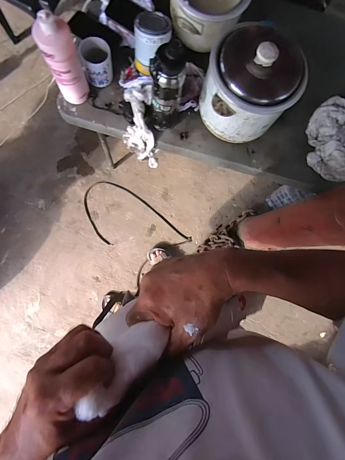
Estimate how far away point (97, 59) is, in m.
0.71
